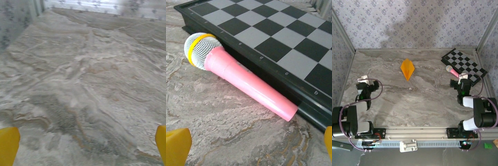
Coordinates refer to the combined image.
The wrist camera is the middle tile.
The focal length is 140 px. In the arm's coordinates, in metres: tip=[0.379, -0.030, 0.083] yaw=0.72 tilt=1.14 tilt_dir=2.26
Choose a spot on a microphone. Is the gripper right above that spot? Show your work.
Microphone: at (242, 77)
Where the gripper would land: (254, 155)
Error right in the picture: about -0.017 m
Error up in the picture: about 0.081 m
Picture right, in the arm's axes = (cos(yaw), sin(yaw)) = (cos(0.72), sin(0.72)) = (0.752, 0.659)
Picture up, in the arm's axes = (-sin(yaw), cos(yaw)) = (-0.659, 0.752)
Move = error right * picture right + error up * picture up = -0.017 * (0.752, 0.659) + 0.081 * (-0.659, 0.752) = (-0.066, 0.050) m
Goal = tip + move = (0.379, -0.030) + (-0.066, 0.050) = (0.313, 0.020) m
Length of the move = sqrt((-0.066)^2 + 0.050^2) = 0.083 m
Lined up (within 0.02 m)? 0.083 >= 0.02, so no
